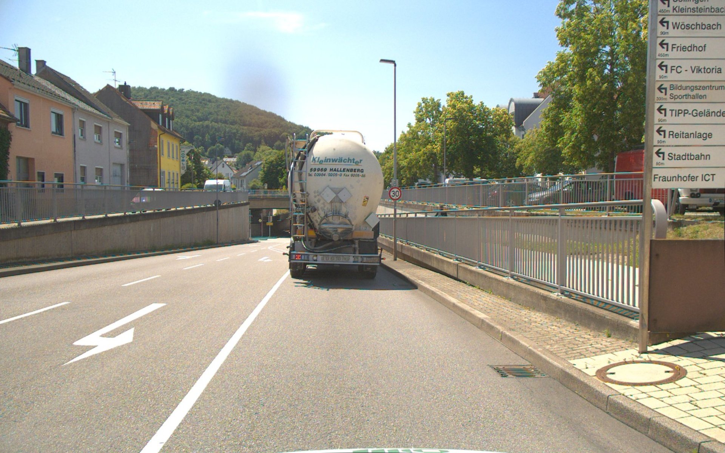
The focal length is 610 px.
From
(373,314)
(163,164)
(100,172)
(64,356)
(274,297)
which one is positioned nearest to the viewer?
(64,356)

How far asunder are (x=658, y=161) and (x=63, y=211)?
20.9m

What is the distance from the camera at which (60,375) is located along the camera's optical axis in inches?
235

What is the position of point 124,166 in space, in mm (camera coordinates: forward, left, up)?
(51530, 20655, 4528)

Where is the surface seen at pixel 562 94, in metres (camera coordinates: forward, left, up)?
(27.45, -8.73, 5.50)

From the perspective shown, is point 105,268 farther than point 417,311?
Yes

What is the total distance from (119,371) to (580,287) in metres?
5.98

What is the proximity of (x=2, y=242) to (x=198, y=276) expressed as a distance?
560 cm

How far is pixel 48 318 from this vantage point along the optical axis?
31.1ft

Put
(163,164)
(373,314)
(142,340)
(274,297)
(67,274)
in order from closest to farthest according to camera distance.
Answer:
(142,340) → (373,314) → (274,297) → (67,274) → (163,164)

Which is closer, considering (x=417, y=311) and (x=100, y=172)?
(x=417, y=311)

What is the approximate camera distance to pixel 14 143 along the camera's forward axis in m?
32.0

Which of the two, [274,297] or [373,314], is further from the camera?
[274,297]

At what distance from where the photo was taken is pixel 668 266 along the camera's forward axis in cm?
601

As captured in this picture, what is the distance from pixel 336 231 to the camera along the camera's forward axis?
15.2 metres

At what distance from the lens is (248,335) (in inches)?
323

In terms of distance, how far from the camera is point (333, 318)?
980 centimetres

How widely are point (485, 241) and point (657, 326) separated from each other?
7444 millimetres

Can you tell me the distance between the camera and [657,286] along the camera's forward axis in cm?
602

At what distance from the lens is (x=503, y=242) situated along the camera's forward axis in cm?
1208

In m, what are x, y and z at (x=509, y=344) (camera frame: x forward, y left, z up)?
(7.74, -1.80, -1.47)

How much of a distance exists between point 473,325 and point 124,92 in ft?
211

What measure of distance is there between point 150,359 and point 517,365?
404cm
